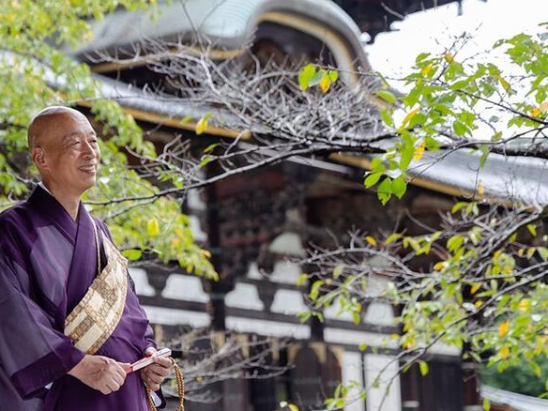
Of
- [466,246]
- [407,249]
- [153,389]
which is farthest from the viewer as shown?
[407,249]

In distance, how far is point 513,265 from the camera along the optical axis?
773cm

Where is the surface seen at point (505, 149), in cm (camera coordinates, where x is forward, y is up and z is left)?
(592, 26, -106)

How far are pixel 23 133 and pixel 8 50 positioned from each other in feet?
1.95

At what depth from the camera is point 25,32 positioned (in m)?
8.40

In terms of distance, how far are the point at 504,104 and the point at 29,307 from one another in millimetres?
2563

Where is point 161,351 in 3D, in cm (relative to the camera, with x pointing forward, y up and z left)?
(400, -45, 35)

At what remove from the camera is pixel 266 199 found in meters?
16.0

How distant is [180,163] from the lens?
12560mm

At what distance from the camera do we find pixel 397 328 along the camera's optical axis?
60.8ft

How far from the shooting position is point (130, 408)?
386 centimetres

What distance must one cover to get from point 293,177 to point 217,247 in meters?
1.26

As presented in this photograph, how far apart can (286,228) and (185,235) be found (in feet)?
26.5

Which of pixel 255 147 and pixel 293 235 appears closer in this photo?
pixel 255 147

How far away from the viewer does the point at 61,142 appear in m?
3.97

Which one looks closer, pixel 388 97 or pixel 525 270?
pixel 388 97

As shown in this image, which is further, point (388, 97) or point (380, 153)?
point (380, 153)

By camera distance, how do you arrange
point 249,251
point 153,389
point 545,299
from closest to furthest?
point 153,389 → point 545,299 → point 249,251

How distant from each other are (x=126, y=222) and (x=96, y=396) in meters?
4.07

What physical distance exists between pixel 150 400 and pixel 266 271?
496 inches

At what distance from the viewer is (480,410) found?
20.9 metres

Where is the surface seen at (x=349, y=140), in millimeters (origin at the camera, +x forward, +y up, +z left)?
(6577, 333, -385)

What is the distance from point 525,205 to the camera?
7575 millimetres
